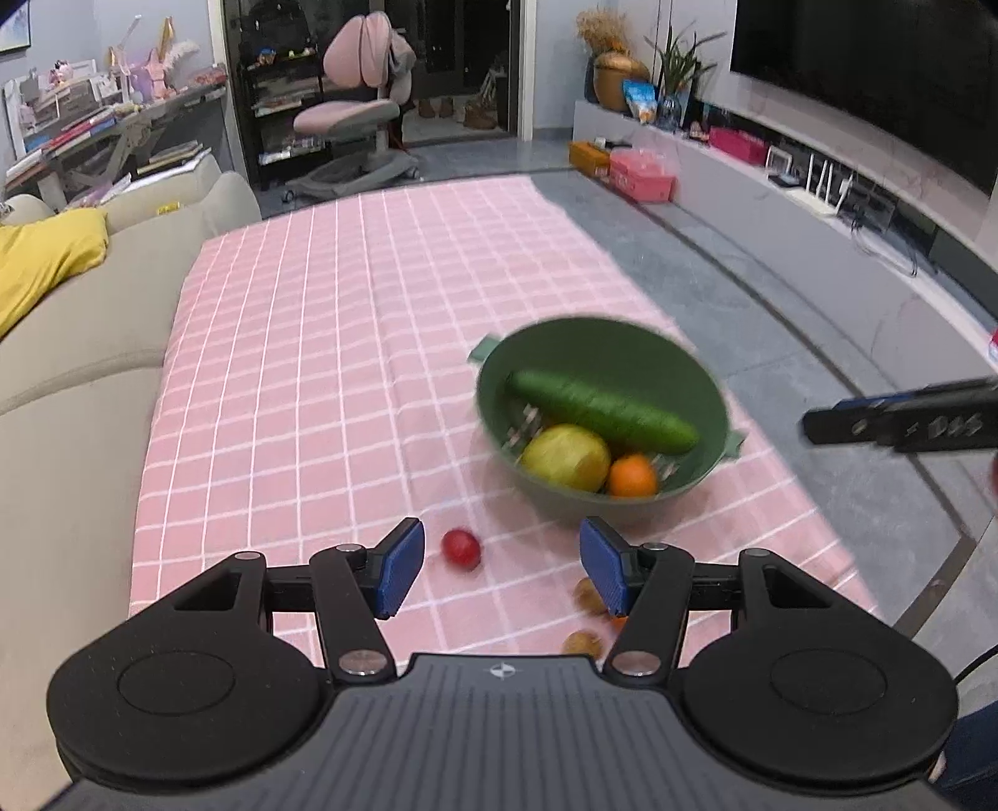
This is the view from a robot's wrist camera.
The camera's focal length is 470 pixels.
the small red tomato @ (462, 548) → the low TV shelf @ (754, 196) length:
1737 millimetres
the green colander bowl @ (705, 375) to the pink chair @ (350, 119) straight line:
1896 millimetres
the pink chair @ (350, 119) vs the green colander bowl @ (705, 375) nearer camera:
the green colander bowl
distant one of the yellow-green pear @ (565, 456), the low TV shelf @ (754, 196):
the low TV shelf
